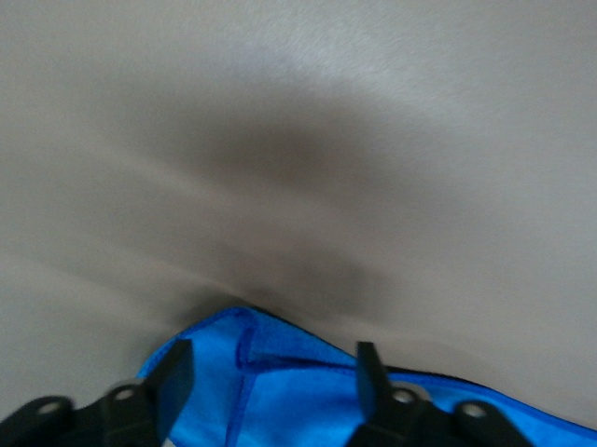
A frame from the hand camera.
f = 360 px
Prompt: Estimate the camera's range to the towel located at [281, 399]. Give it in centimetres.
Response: 20.5 centimetres

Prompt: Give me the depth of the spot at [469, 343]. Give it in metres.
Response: 0.205 metres

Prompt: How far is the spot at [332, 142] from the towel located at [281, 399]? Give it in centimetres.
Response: 14.6 centimetres

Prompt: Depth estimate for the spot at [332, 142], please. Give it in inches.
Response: 6.8 inches

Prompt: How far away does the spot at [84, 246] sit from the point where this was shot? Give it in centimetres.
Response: 19.3 centimetres

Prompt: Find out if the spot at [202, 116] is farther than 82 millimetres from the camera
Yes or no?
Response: yes

